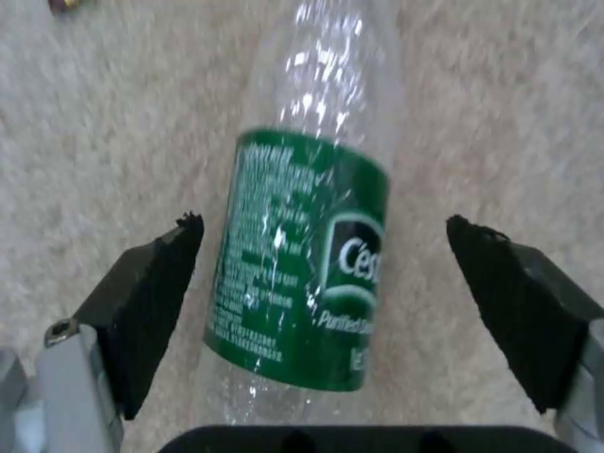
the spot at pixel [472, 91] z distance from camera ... 15 centimetres
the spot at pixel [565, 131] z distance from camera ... 15 centimetres
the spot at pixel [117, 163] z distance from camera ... 14 centimetres
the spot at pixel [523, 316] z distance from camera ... 9 centimetres
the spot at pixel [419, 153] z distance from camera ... 15 centimetres
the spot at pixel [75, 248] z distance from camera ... 13 centimetres
